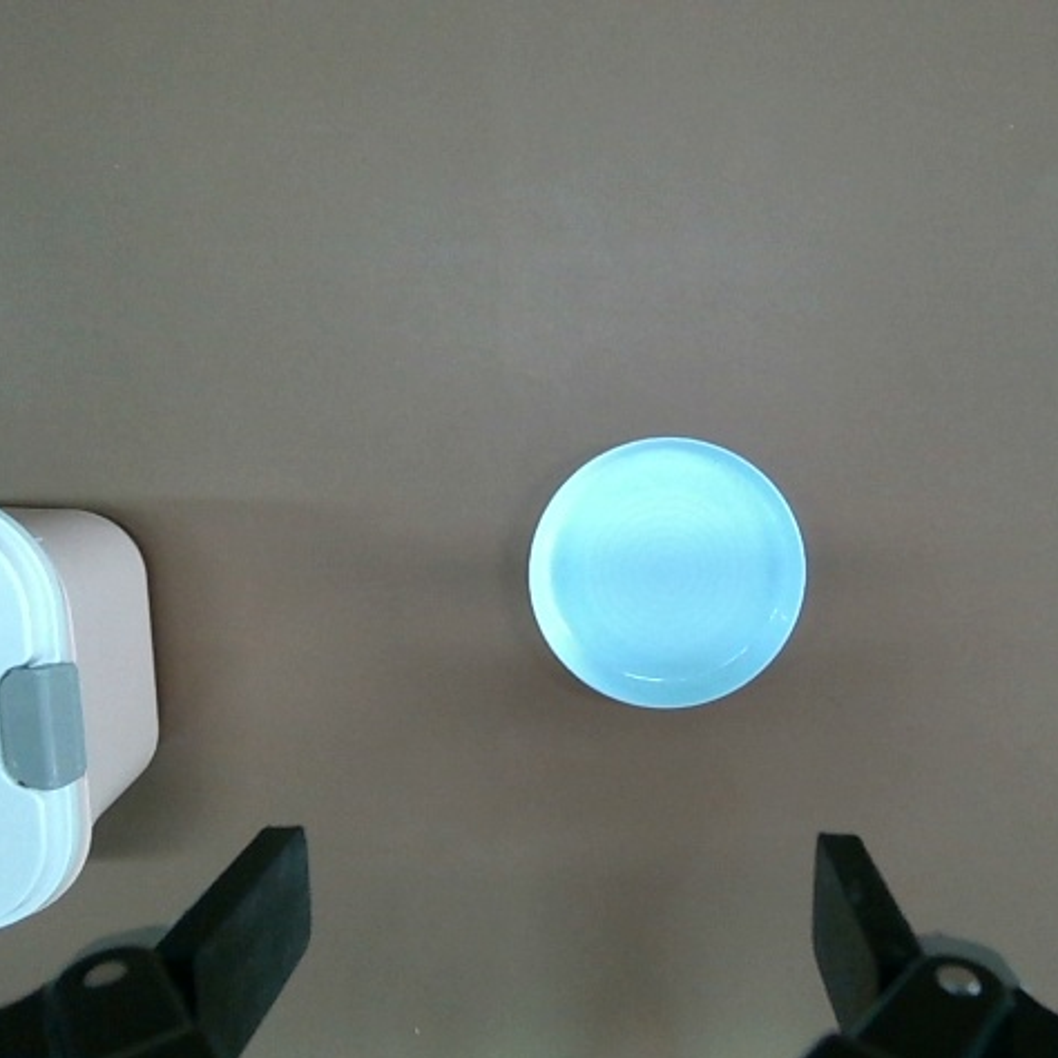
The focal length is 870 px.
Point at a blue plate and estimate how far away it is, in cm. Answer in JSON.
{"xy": [668, 547], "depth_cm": 58.7}
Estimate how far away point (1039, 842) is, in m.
0.63
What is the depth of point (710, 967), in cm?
64.0
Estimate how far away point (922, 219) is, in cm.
56.5
